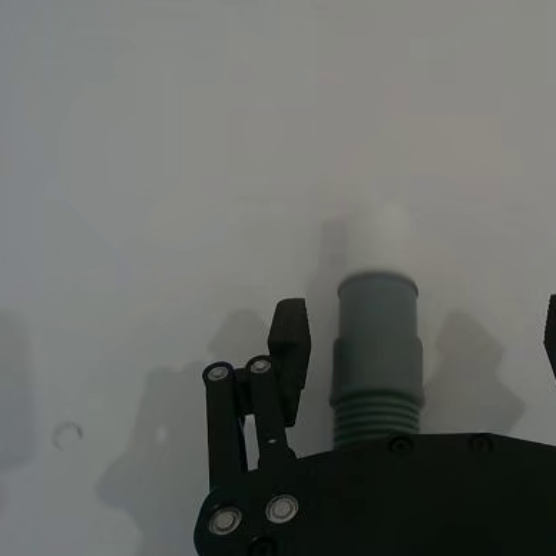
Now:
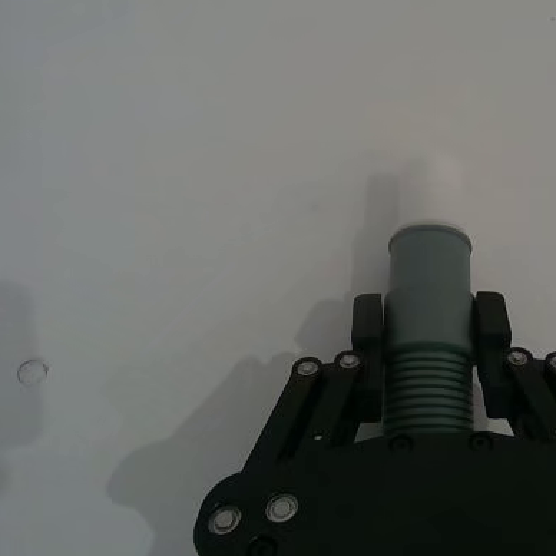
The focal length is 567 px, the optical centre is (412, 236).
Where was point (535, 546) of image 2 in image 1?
on the gripper
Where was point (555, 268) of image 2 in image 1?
out of view
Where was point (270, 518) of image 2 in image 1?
on the gripper
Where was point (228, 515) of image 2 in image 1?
on the gripper
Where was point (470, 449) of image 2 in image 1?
on the gripper
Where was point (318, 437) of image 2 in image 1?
on the gripper
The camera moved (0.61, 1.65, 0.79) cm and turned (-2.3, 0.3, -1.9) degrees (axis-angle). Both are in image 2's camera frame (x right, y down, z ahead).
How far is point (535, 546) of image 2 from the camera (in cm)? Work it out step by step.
Match in image 1: it moves with the camera, so can't triangulate
Estimated depth ≈ 9.9 cm
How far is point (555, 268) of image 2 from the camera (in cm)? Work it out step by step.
Match in image 1: out of view, so can't triangulate
Estimated depth ≈ 18.0 cm
